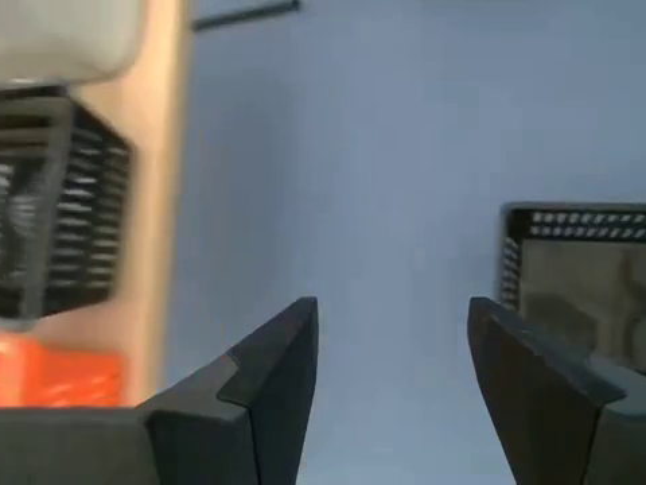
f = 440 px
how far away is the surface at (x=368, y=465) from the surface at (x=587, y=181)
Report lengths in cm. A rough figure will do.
26 centimeters

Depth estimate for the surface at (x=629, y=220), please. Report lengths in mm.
254 millimeters

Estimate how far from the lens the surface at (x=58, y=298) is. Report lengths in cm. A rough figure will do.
20 centimeters

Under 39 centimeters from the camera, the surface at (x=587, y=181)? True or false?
true

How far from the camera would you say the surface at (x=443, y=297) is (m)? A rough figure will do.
0.32 meters

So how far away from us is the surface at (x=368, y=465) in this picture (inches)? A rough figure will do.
13 inches

